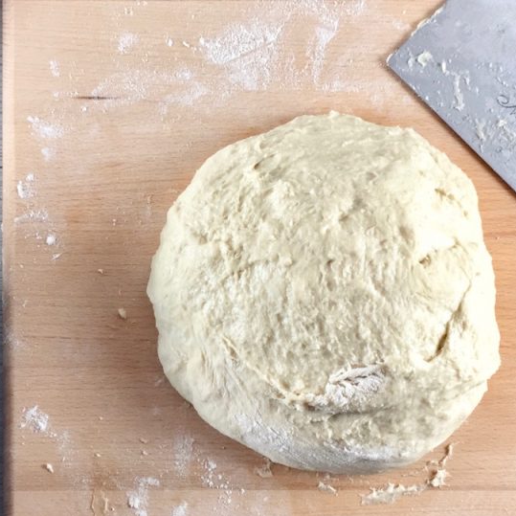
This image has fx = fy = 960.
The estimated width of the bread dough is 18.8 cm.
